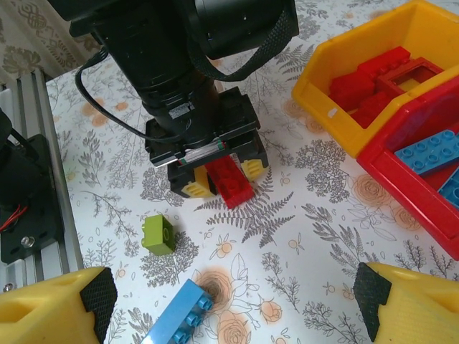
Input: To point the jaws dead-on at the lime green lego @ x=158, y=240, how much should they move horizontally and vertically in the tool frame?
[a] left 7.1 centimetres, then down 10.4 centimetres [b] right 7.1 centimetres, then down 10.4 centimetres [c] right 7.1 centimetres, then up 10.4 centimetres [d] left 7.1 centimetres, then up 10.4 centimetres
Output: a
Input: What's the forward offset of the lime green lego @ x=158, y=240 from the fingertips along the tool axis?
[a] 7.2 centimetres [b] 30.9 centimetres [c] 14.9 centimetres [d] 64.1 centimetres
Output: c
